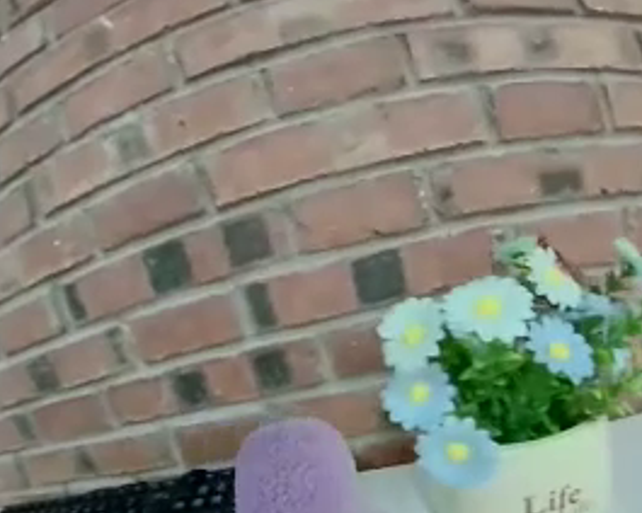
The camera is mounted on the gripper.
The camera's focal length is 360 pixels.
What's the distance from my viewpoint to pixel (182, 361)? 32.5 cm
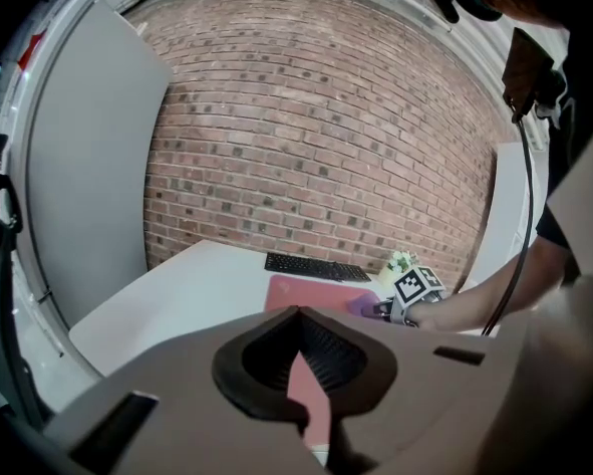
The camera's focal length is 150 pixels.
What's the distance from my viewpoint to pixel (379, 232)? 68.3 cm
